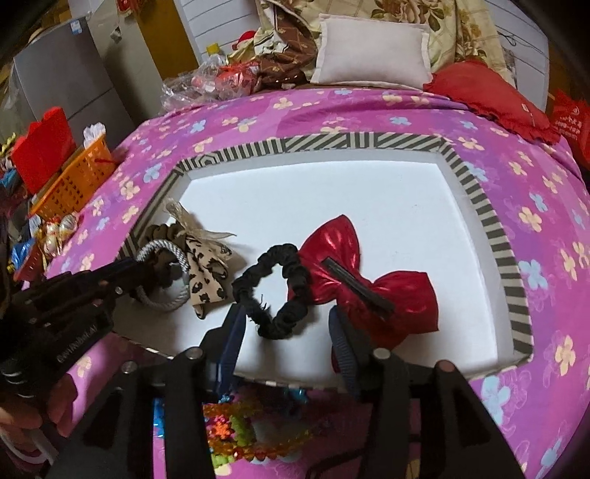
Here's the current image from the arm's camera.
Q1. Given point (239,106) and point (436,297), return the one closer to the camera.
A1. Point (436,297) is closer to the camera.

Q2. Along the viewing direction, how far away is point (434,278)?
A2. Somewhere near 5 inches.

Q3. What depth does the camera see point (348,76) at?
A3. Depth: 21 inches.

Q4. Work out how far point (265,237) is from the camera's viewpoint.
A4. That's 8 inches.

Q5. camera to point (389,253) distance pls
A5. Maybe 6 inches.

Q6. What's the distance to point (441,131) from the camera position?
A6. 10 inches, roughly.

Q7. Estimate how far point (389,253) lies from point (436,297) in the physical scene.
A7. approx 2 inches

